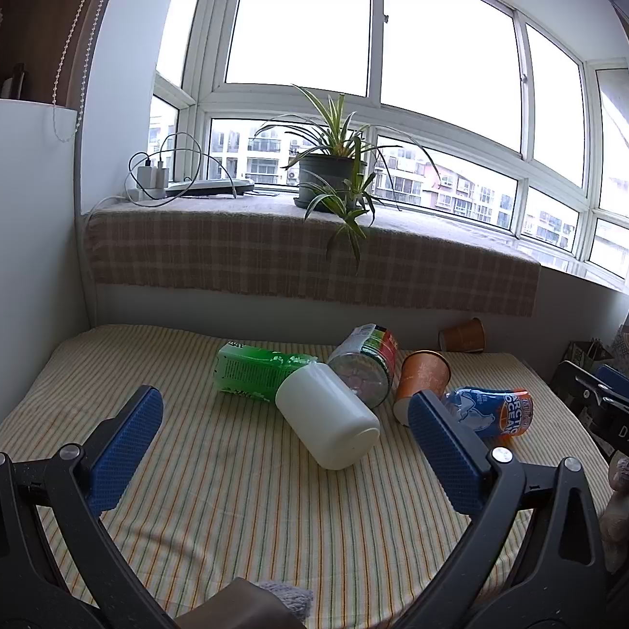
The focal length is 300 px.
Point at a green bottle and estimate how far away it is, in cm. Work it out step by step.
Pixel: (253, 372)
Opposite edges: (260, 399), (268, 350)
Size in pixels = sqrt((268 - 260)^2 + (399 - 350)^2) = 50 px
True size ≈ 5.8 cm
Distance = focal length * true size / size in pixels = 300 * 5.8 / 50 = 34.8 cm
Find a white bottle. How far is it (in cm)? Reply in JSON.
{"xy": [328, 418], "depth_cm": 25.2}
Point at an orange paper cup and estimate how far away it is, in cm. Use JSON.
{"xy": [465, 337], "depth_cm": 48.9}
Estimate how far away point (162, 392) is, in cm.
33.9
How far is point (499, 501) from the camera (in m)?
0.044
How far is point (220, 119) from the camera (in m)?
1.034
